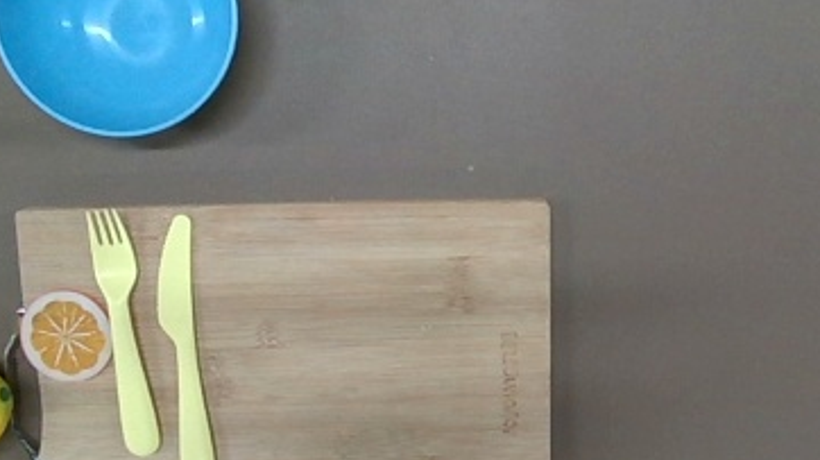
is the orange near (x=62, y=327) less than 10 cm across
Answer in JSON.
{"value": true}
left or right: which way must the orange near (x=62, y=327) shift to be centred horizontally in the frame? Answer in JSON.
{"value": "right"}
